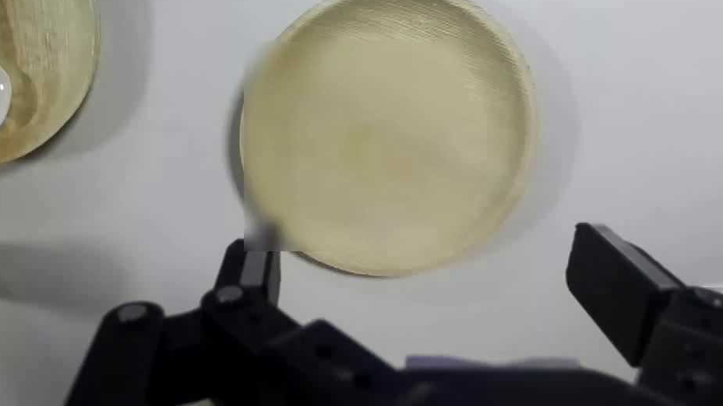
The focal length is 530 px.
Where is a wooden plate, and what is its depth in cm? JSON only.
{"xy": [389, 110], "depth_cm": 45.6}
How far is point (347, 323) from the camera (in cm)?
51.8
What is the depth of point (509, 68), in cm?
43.2
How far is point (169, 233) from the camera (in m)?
0.499
